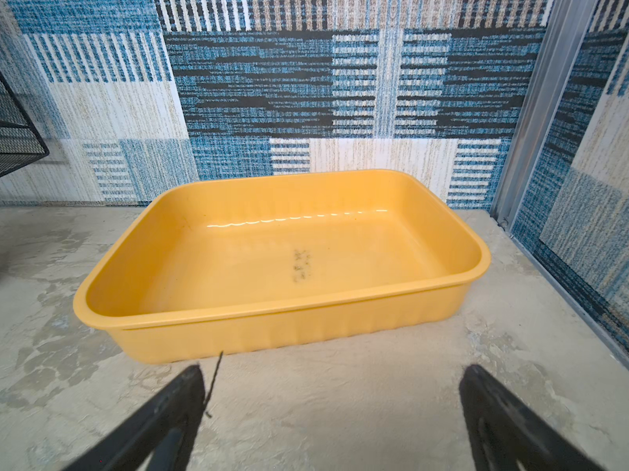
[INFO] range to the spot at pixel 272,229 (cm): 41.6
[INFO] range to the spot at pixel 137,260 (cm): 29.6
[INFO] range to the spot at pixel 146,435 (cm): 7.1
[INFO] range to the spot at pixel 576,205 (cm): 32.4
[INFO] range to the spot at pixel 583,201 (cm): 31.2
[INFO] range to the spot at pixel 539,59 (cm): 36.3
